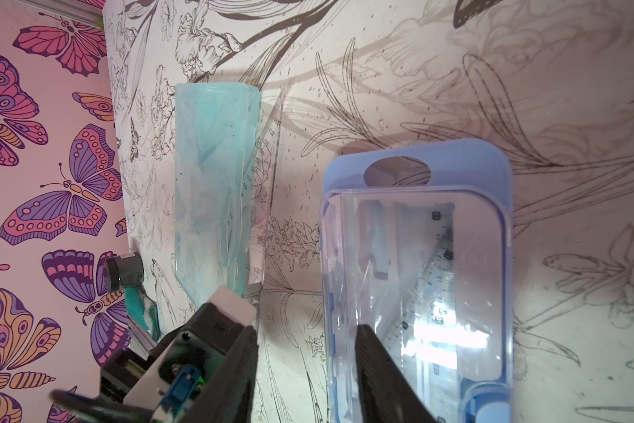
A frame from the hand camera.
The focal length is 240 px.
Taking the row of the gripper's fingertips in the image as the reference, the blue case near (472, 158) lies above it.
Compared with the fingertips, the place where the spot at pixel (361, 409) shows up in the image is lower.
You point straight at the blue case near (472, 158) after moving 0.078 metres to the right and 0.053 metres up.
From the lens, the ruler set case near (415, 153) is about 0.132 metres away.
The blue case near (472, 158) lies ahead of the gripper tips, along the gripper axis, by 0.049 metres.
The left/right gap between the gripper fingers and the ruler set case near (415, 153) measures 0.058 metres to the right.
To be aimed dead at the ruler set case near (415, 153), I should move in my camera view up.
